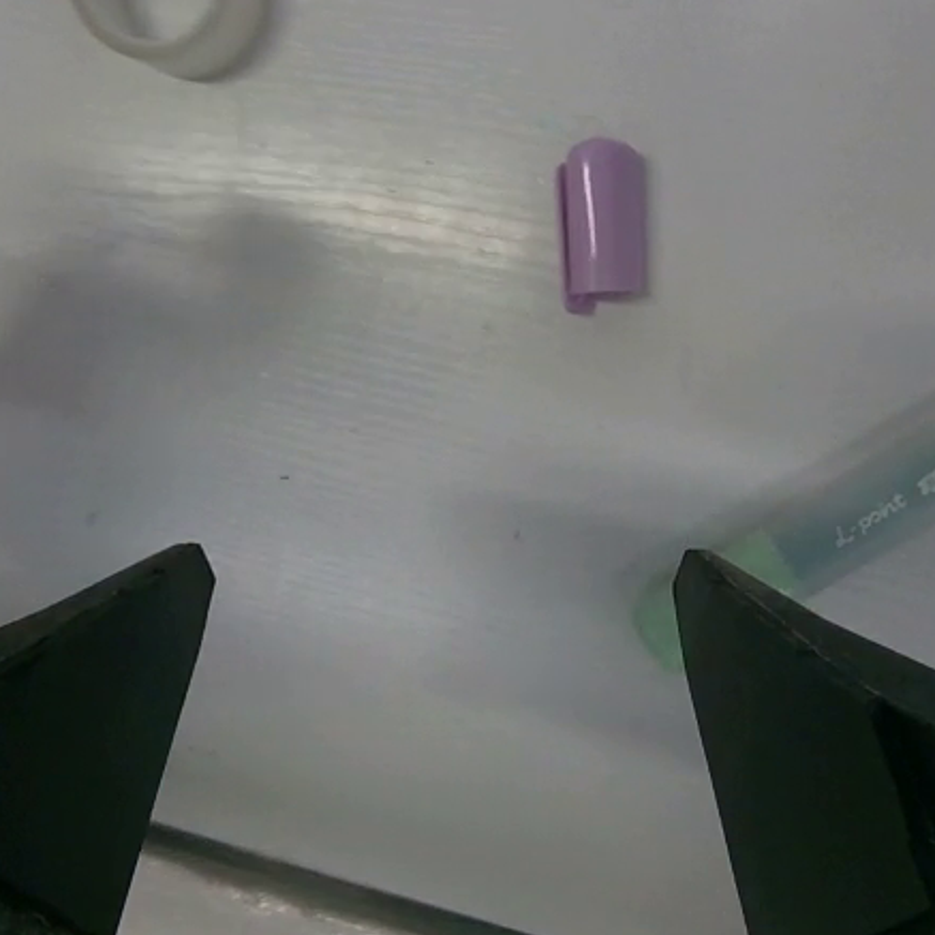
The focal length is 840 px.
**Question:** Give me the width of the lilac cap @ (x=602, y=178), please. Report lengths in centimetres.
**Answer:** 2.3cm

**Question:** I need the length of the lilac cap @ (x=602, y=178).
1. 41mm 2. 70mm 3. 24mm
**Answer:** 1. 41mm

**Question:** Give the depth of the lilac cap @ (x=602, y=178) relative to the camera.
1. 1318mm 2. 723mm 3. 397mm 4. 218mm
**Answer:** 4. 218mm

